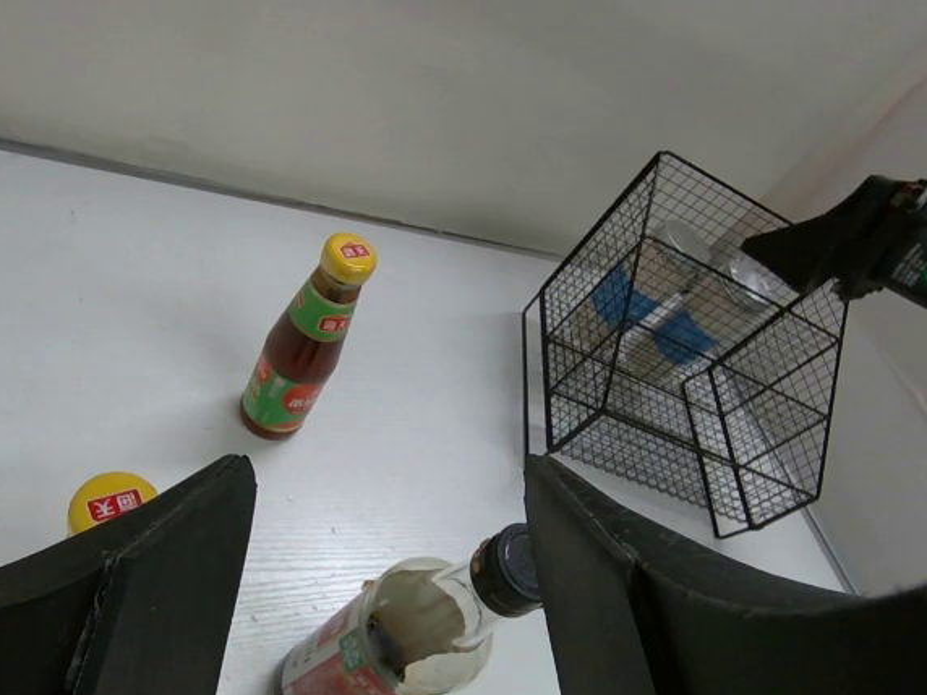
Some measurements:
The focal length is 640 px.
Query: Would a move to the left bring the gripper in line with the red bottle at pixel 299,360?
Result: Yes
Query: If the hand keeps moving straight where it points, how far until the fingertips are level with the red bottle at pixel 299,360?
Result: 0.207 m
